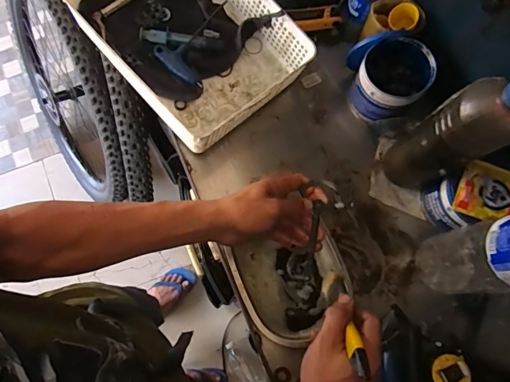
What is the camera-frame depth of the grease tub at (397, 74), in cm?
61.8
